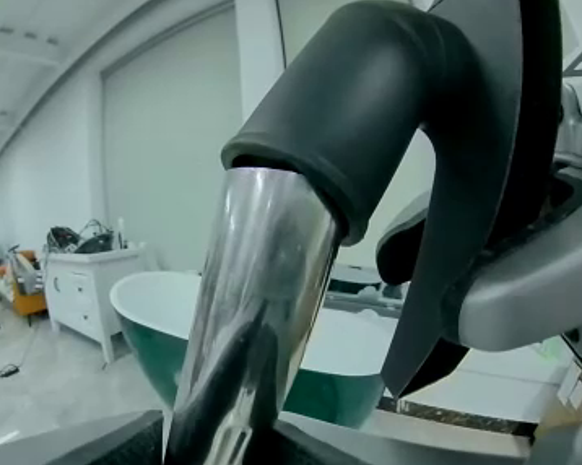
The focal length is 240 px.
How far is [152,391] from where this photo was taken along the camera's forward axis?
102.9 cm

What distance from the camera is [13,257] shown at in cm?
155.5

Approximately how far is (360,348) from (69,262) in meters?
1.83

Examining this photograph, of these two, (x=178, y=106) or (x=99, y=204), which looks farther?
(x=99, y=204)

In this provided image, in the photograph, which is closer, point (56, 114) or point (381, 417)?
point (381, 417)

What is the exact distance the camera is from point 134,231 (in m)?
1.85

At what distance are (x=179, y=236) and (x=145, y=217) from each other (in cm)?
40.5

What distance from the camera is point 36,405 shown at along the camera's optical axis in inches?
24.25

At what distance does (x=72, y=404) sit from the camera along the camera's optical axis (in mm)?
738

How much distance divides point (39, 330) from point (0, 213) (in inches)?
151.83

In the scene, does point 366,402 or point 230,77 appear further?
point 230,77

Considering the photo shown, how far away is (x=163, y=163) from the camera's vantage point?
68.68 inches

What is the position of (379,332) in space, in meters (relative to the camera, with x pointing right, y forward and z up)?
(0.399, 1.034, -0.407)

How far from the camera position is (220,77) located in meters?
1.59

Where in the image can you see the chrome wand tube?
(243, 353)

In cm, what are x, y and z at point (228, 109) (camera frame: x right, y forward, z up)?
(-36.7, 158.8, 82.9)

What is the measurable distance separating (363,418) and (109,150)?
272.9cm

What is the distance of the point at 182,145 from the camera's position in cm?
169.0
